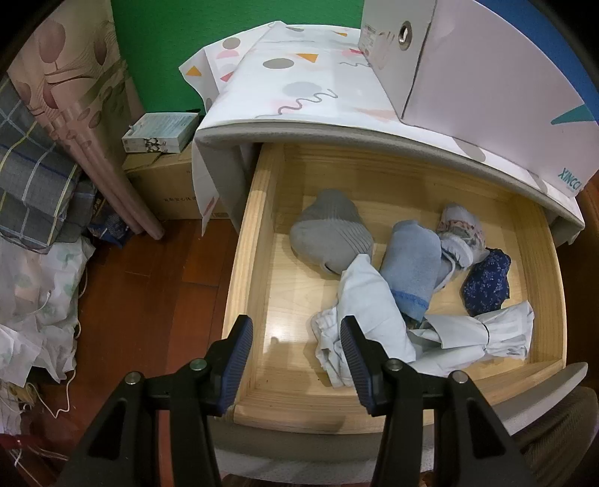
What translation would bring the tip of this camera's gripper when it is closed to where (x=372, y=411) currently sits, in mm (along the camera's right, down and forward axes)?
(27, 18, -67)

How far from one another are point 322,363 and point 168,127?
58.5 centimetres

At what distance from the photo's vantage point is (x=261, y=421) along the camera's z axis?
0.122 meters

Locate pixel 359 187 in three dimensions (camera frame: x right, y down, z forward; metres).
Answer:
(0.082, -0.089, 0.280)

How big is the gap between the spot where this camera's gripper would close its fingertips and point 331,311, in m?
0.076

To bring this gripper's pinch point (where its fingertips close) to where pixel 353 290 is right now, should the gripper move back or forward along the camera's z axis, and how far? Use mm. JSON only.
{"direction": "forward", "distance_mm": 59}

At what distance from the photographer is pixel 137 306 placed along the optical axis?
0.541 meters

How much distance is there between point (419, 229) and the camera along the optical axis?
20.5 centimetres

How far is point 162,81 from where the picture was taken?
0.380 m

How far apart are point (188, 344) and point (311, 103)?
568 millimetres

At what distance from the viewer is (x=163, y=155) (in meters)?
0.450

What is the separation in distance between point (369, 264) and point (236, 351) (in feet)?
0.486

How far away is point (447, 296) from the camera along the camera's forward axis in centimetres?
22.6

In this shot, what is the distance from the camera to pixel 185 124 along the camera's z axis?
44.9 cm

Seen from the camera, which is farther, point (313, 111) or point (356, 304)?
point (356, 304)

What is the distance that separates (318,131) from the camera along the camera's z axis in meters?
0.129

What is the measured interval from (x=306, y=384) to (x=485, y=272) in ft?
0.774

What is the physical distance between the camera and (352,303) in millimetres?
186

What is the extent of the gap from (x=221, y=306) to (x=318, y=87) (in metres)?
0.513

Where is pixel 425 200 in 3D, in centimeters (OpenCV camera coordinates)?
(17.8, -7.8, 27.4)

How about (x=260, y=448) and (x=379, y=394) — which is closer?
(x=379, y=394)

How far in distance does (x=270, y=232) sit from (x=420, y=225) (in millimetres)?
153

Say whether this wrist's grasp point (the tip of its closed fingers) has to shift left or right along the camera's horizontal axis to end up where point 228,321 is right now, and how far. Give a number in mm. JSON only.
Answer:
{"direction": "left", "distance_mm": 46}

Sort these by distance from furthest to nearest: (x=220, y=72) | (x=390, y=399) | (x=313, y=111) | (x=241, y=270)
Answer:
(x=220, y=72), (x=241, y=270), (x=313, y=111), (x=390, y=399)

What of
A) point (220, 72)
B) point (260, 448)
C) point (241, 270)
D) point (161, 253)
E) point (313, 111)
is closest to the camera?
point (260, 448)

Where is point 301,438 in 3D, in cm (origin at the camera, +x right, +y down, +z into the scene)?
(0.4, 11.7, 11.5)

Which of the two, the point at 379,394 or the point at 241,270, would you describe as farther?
the point at 241,270
